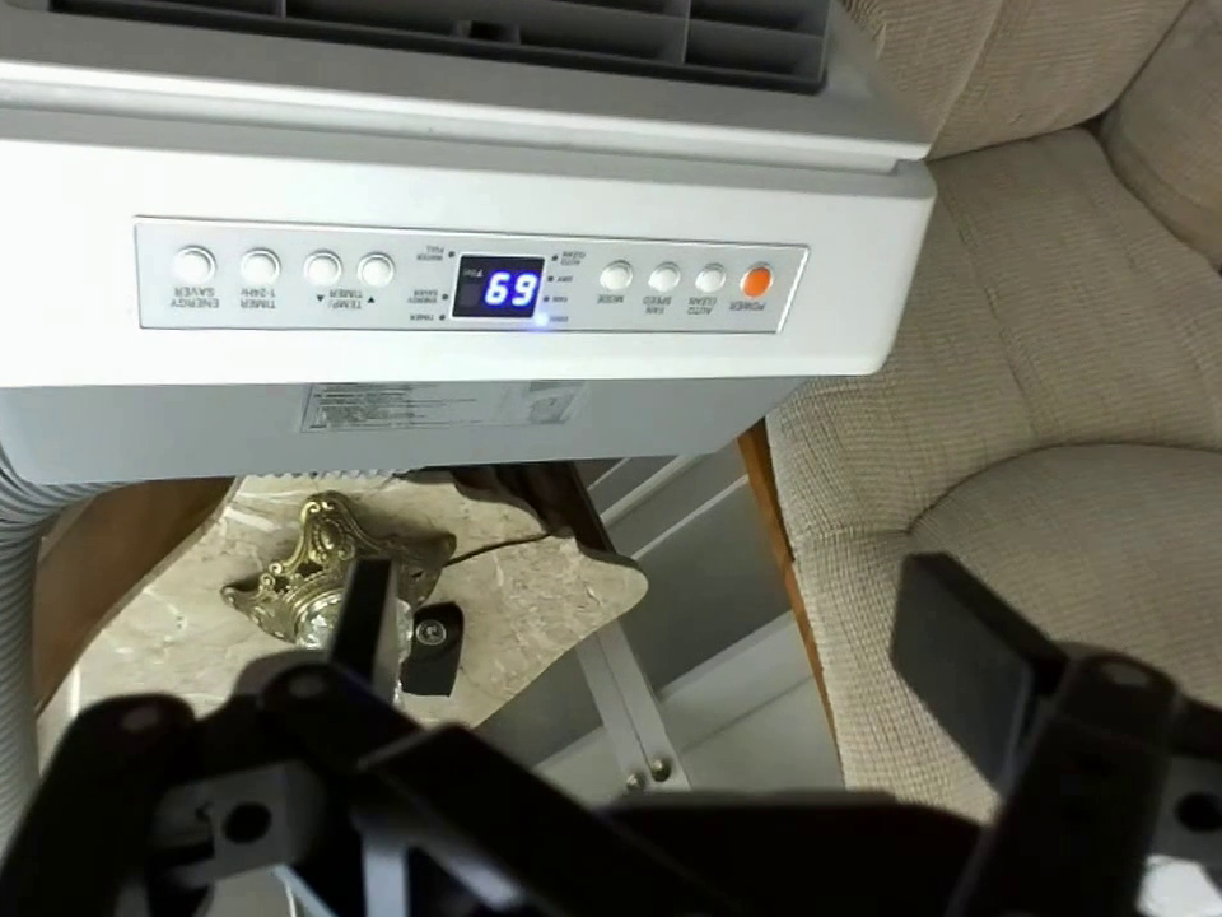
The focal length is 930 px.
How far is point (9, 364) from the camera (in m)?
0.367
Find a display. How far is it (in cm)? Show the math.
Position in the image: (500, 282)
Edges: (458, 286), (540, 288)
Size in pixels = sqrt((540 - 458)^2 + (288 - 286)^2) = 82 px
Actual size ≈ 3.9 cm
Depth = focal length * actual size / size in pixels = 930 * 3.9 / 82 = 44.2 cm
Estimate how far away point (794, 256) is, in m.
0.456
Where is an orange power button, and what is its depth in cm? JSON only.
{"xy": [755, 282], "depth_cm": 45.7}
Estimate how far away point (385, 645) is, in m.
0.136
